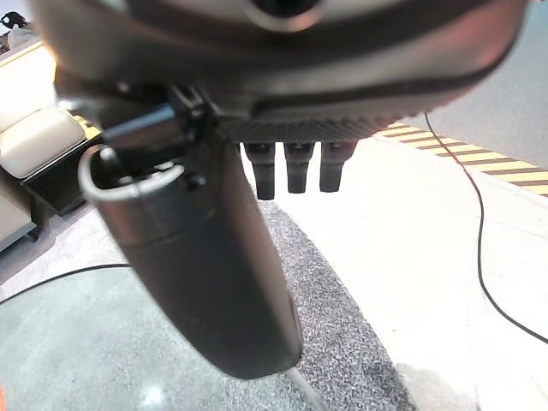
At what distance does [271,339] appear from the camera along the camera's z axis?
0.085 metres

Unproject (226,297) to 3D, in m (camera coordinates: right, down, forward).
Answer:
(-0.013, 0.023, 0.071)

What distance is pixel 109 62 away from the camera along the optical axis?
48 millimetres

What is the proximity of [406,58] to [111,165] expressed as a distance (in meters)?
0.067

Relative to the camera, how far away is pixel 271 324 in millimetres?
83

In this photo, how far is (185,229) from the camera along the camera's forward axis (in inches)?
2.37

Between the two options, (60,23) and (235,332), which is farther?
(235,332)

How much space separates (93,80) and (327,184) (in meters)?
0.111

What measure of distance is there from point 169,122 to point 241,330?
0.060 metres

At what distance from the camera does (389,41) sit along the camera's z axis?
0.046 meters

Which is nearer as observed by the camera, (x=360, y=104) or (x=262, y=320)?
(x=360, y=104)

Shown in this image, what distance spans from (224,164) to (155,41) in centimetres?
2.8

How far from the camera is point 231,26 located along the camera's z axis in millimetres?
44

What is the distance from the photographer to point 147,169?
0.060 meters

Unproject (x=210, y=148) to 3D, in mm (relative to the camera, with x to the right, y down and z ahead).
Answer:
(-15, -16, 60)

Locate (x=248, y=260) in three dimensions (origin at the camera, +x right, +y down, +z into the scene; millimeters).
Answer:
(-7, 13, 72)

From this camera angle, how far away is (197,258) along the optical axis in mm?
63

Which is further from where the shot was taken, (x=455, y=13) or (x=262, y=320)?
(x=262, y=320)

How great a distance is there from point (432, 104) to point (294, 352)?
8.6 cm

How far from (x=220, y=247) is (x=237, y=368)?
45 mm

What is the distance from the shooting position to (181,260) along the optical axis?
0.062 meters
